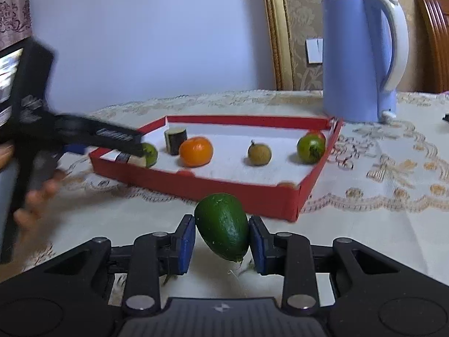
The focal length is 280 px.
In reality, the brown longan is 1.2 in wide.
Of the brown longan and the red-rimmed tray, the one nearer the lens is the red-rimmed tray.
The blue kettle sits 15.3 in from the camera.
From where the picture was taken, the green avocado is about 5.1 in away.
